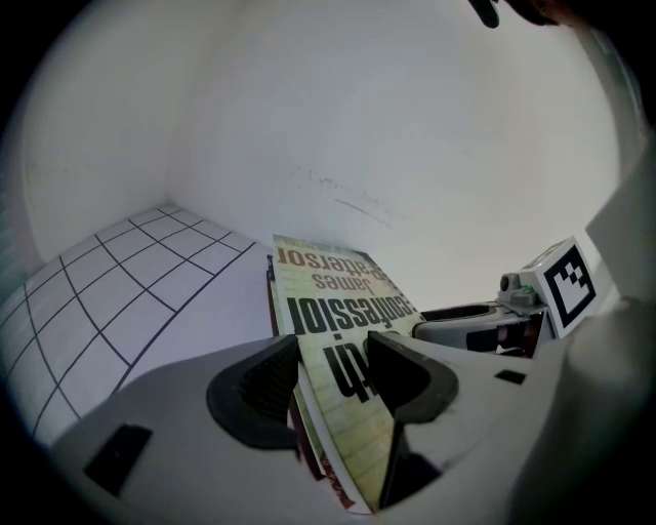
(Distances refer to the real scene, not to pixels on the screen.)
Operator: How far is the point at column 444, row 247 from the point at column 337, row 347?
Robot: Approx. 285 mm.
Operator: How far is the point at column 204, row 256 from the point at column 257, row 227?
Robot: Approx. 102 mm.
Operator: How far is the point at column 265, row 317 from the point at column 394, row 277?
Robot: Approx. 244 mm.
Operator: From the camera's viewpoint, is the point at column 394, row 277 closer in than the point at column 204, row 256? Reply YES or NO.
Robot: NO.
Operator: Tell me whether the point at column 265, row 317 is closer to the camera than the point at column 337, row 347. Reply YES or NO.
Robot: NO.
Operator: please estimate depth for the point at column 444, row 247
Robot: Approx. 261 mm.
Operator: Depth estimate for the point at column 257, row 227, please.
Robot: Approx. 253 mm.
